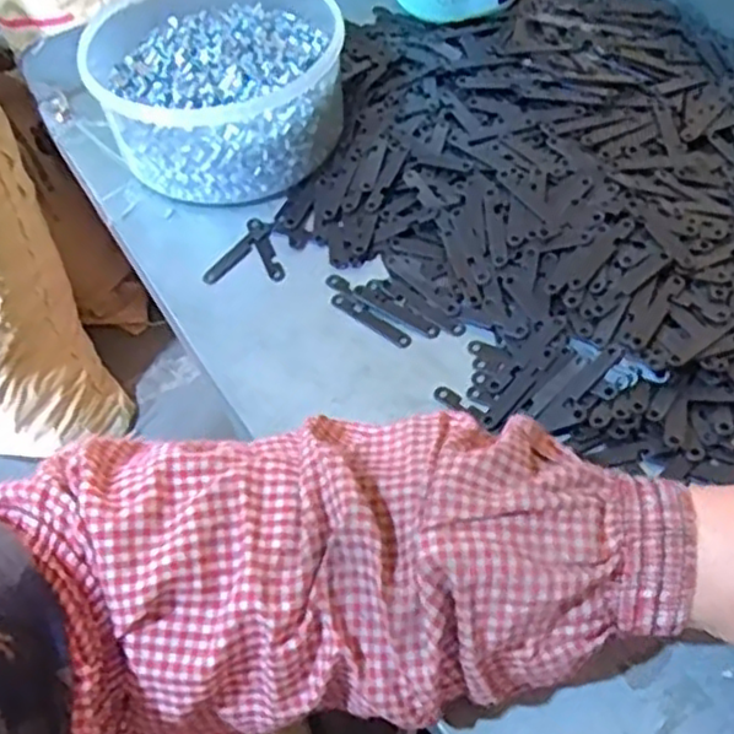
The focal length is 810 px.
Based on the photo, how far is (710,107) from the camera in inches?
19.32

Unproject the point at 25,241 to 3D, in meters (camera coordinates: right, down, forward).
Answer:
(-0.501, -0.183, 1.217)

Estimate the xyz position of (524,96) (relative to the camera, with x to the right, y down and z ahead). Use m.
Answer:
(0.097, -0.165, 0.509)

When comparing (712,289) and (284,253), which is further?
(284,253)

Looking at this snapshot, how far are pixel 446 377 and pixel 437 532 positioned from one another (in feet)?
0.501

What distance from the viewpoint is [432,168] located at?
48.4cm

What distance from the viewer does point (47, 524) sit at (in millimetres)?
277

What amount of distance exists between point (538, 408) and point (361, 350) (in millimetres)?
97

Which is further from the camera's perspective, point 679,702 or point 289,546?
point 679,702

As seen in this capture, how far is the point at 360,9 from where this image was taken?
60.5 cm

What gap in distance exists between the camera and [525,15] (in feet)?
1.860

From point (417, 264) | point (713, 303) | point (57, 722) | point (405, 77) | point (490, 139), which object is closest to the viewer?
point (57, 722)

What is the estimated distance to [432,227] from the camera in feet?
1.504

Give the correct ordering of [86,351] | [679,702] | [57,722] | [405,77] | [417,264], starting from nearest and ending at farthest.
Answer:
[57,722] → [679,702] → [417,264] → [405,77] → [86,351]

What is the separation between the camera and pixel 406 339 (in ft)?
1.383

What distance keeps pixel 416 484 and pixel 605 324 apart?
157 mm

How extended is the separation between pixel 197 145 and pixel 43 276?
0.880m

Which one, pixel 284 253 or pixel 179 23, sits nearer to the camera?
pixel 284 253

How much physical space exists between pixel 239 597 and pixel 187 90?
33.6 centimetres

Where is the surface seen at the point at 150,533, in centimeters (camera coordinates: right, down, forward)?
(-7.3, 5.7, 27.4)

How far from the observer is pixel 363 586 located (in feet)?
0.900

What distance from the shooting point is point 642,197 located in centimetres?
43.9

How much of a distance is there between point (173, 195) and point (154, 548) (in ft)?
0.913
